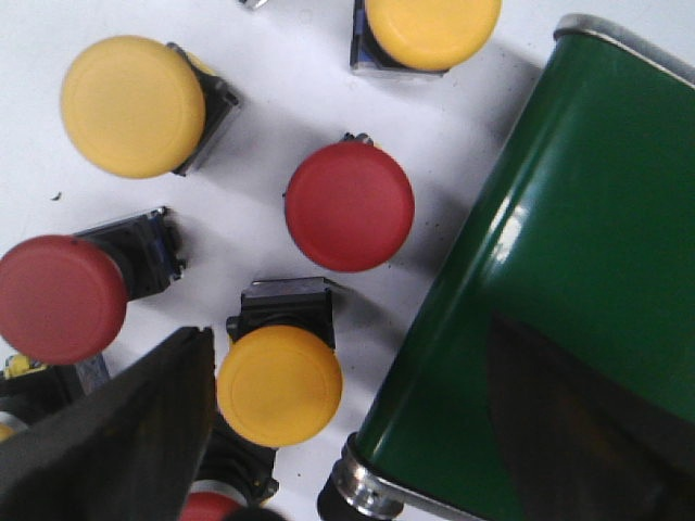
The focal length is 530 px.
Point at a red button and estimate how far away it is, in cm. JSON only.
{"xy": [350, 207], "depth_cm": 15.3}
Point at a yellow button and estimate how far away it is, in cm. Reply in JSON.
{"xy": [279, 384], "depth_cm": 16.2}
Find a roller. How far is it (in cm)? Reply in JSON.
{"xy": [375, 494], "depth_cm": 17.5}
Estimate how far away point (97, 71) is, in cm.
14.4
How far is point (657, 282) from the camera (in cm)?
16.8
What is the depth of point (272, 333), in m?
0.162
